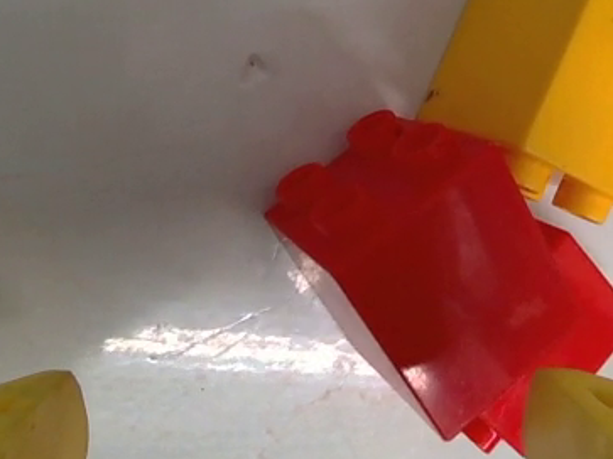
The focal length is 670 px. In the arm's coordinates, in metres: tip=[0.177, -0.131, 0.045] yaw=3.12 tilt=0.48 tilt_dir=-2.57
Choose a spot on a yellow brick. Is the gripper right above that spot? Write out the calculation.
Yellow brick: at (590, 58)
Going straight down, the gripper lands at: (235, 317)
Gap right in the picture ≈ 0.049 m
Gap up in the picture ≈ 0.047 m
Picture right, in the arm's axes = (cos(yaw), sin(yaw)) = (cos(3.12), sin(3.12)) = (-1.000, 0.022)
Picture up, in the arm's axes = (-sin(yaw), cos(yaw)) = (-0.022, -1.000)
Move = gap right × picture right + gap up × picture up = 0.049 × (-1.000, 0.022) + 0.047 × (-0.022, -1.000) = (-0.050, -0.046) m
New position = tip + move = (0.177, -0.131) + (-0.050, -0.046) = (0.127, -0.177) m
Length of the move = √((-0.050)² + (-0.046)²) = 0.068 m
Lined up (within 0.02 m)? 0.068 ≥ 0.02, so no
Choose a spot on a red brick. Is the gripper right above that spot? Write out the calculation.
Red brick: at (446, 277)
Going straight down, the gripper lands at: (235, 317)
Gap right in the picture ≈ 0.024 m
Gap up in the picture ≈ 0.015 m
Picture right, in the arm's axes = (cos(yaw), sin(yaw)) = (cos(3.12), sin(3.12)) = (-1.000, 0.022)
Picture up, in the arm's axes = (-sin(yaw), cos(yaw)) = (-0.022, -1.000)
Move = gap right × picture right + gap up × picture up = 0.024 × (-1.000, 0.022) + 0.015 × (-0.022, -1.000) = (-0.024, -0.014) m
New position = tip + move = (0.177, -0.131) + (-0.024, -0.014) = (0.153, -0.145) m
Length of the move = √((-0.024)² + (-0.014)²) = 0.028 m
Lined up (within 0.02 m)? 0.028 ≥ 0.02, so no
